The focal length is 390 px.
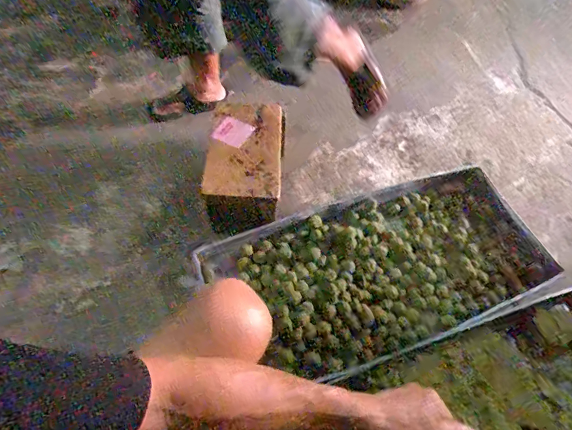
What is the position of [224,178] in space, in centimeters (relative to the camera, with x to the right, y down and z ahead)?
(-13.9, -8.3, 88.8)

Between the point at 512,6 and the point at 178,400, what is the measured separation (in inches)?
80.78

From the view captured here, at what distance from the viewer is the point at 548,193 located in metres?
1.147

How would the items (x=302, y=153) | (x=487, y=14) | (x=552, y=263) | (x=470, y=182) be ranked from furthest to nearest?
(x=487, y=14) → (x=302, y=153) → (x=470, y=182) → (x=552, y=263)

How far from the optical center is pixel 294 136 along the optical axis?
3.756 feet

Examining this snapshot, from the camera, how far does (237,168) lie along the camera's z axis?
0.892m

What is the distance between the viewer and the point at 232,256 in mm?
925

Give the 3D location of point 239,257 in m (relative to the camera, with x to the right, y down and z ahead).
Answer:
(-0.111, 0.102, 0.931)

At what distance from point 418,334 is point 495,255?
12.04 inches

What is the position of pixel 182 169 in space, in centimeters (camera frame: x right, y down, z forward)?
(-20.8, -9.1, 78.2)

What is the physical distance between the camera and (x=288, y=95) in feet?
3.366

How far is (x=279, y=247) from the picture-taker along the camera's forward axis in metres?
0.951

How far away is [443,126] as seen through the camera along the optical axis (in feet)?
4.125

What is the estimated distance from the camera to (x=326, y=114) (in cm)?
110.6

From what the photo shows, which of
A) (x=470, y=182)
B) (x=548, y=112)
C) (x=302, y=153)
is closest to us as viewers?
(x=470, y=182)

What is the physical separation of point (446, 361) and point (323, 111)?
0.698 meters

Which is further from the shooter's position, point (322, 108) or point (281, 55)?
point (322, 108)

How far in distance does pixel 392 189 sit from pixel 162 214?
1.977 ft

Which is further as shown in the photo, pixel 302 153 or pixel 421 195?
pixel 302 153

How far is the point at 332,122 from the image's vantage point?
1132 mm

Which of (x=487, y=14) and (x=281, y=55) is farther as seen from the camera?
(x=487, y=14)

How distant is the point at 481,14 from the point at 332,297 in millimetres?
1498

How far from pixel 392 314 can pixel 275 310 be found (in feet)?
0.877
